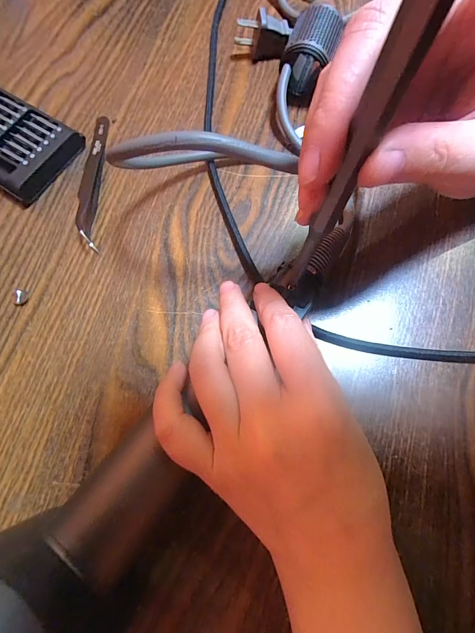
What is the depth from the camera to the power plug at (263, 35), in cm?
24.8
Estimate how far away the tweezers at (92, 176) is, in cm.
22.9
